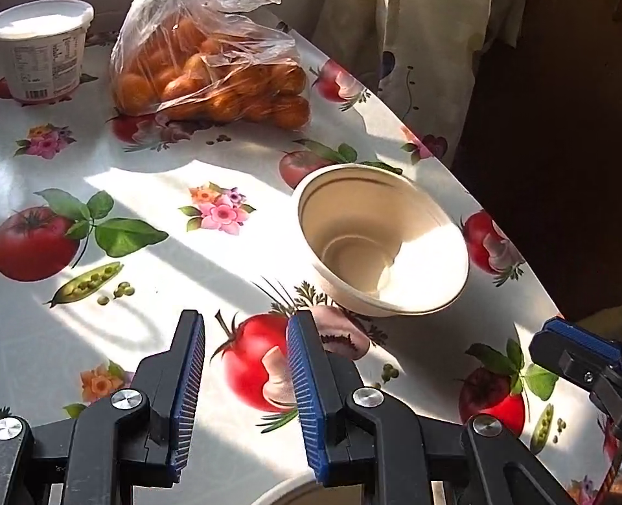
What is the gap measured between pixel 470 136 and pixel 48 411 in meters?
1.077

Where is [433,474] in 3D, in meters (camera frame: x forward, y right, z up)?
(0.073, 0.028, -0.047)

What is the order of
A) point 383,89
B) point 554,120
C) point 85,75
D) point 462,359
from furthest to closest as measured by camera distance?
point 554,120 → point 383,89 → point 85,75 → point 462,359

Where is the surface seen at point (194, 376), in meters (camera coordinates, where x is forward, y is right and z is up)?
(0.094, -0.029, -0.032)

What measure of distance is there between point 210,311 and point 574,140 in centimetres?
92.4

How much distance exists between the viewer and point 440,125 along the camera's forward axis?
1.869 feet

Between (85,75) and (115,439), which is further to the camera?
(85,75)

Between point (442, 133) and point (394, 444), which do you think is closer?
point (394, 444)

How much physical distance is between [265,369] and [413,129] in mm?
466

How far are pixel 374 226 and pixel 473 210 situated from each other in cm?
13.2

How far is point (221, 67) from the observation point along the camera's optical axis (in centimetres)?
33.7

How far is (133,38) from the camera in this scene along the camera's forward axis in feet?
0.976

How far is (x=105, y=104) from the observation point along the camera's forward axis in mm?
349

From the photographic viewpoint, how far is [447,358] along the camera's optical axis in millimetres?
279

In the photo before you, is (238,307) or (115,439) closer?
(115,439)

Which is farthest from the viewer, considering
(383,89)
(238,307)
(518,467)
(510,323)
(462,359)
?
(383,89)

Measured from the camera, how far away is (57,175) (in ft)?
0.897

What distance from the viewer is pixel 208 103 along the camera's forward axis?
1.153ft

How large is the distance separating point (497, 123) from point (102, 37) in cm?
91.3

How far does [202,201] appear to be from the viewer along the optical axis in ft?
0.996

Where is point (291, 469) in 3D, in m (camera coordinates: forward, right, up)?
(0.201, -0.007, -0.122)

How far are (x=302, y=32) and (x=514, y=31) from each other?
541mm

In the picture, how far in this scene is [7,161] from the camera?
10.41 inches
